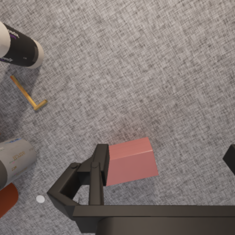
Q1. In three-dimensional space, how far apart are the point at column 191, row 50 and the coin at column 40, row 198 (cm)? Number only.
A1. 44.1

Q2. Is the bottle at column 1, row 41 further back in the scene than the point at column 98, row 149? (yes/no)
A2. Yes.

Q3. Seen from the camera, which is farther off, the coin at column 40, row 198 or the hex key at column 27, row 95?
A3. coin

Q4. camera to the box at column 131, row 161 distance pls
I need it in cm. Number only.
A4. 21.0

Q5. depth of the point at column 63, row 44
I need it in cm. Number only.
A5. 25.5

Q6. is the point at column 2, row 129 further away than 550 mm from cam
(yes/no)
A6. No.

